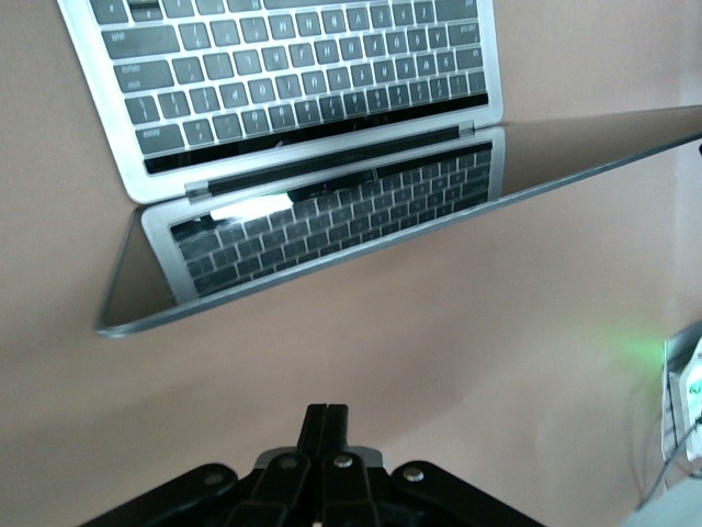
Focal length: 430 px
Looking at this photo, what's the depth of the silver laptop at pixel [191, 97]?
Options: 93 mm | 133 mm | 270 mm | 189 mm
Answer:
270 mm
